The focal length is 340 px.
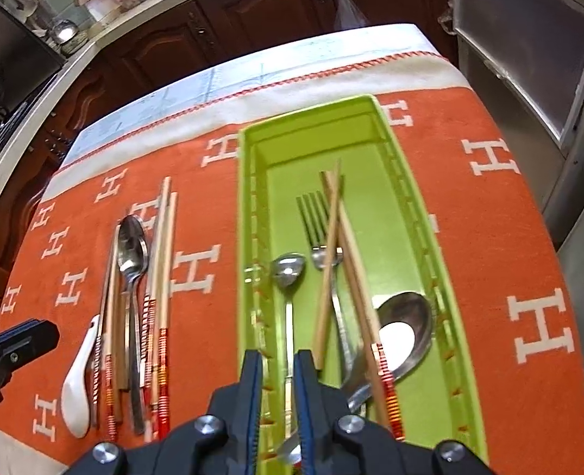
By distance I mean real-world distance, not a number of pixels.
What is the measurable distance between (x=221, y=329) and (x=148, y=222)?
0.519 ft

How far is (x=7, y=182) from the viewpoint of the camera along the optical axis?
49.0cm

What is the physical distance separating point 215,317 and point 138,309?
0.08 metres

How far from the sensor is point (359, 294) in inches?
8.04

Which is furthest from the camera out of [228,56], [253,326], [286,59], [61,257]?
[228,56]

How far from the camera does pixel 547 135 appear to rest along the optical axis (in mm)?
523

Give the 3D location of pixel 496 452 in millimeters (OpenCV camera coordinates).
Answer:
(122, 120, 137)

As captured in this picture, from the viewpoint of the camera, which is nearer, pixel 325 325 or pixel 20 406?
pixel 325 325

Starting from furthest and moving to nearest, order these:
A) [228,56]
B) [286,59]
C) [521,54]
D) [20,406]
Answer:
1. [228,56]
2. [521,54]
3. [286,59]
4. [20,406]

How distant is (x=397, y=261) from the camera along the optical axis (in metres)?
0.22

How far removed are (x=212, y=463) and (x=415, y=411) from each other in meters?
0.14

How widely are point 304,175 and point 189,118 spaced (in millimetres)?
221

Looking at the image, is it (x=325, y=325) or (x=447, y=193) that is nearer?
(x=325, y=325)

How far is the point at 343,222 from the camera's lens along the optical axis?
239mm

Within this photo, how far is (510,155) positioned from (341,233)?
0.18 m

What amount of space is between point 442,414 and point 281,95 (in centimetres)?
36.2

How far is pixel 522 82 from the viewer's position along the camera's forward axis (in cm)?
55.2

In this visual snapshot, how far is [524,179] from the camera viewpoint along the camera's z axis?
22.8cm

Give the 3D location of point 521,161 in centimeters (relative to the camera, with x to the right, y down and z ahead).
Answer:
(58.4, -21.0, 69.2)

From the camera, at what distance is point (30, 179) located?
55.7 centimetres

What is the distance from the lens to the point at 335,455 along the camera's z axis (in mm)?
68

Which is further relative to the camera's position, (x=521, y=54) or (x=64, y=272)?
(x=521, y=54)

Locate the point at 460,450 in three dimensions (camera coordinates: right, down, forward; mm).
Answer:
(43, 51, 62)
